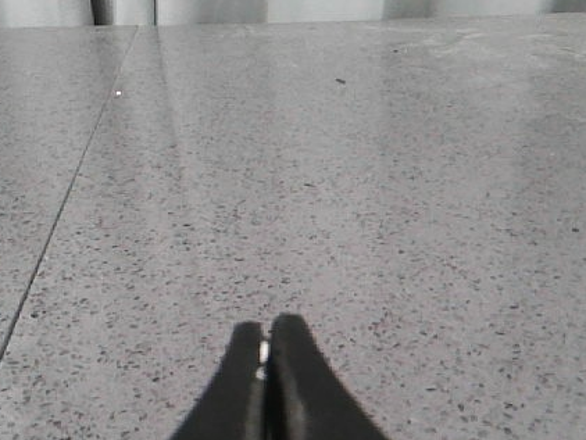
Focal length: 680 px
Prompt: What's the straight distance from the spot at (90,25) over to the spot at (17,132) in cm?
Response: 28.6 centimetres

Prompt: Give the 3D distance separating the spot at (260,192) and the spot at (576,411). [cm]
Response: 18.0 centimetres

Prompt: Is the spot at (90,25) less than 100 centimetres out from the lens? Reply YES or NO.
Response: YES

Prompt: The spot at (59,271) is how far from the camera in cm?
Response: 28.3 centimetres

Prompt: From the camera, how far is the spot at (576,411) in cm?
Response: 22.0 centimetres

